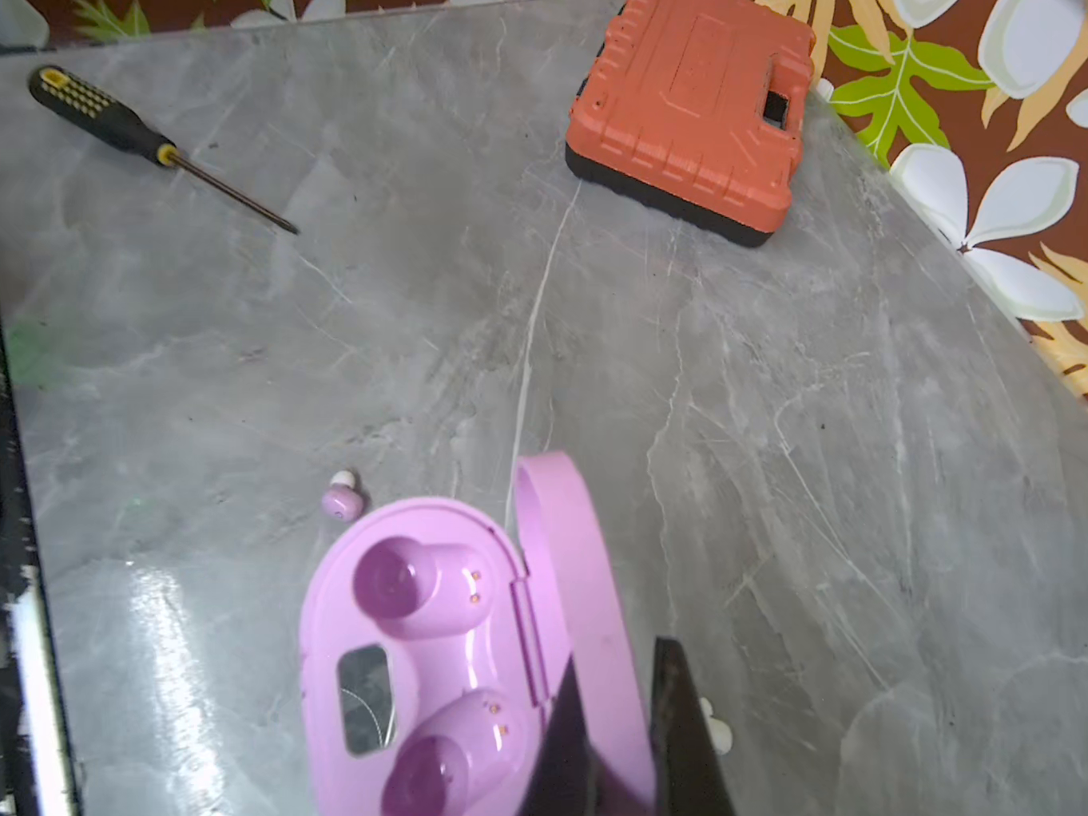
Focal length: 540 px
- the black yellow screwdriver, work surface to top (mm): 28
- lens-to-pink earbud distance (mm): 297
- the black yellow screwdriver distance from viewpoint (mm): 357
